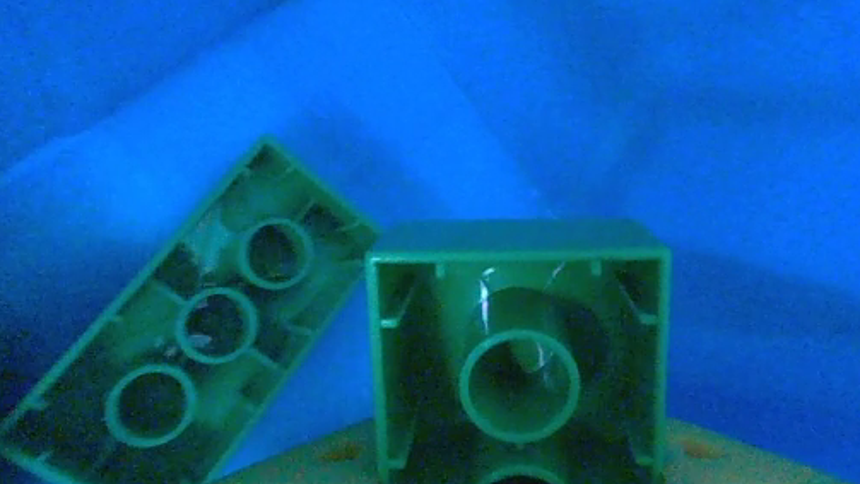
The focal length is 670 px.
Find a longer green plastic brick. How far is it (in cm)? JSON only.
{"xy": [139, 413], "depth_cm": 11.2}
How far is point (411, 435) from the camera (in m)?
0.081
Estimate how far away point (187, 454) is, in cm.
11.8
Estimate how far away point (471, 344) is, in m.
0.078
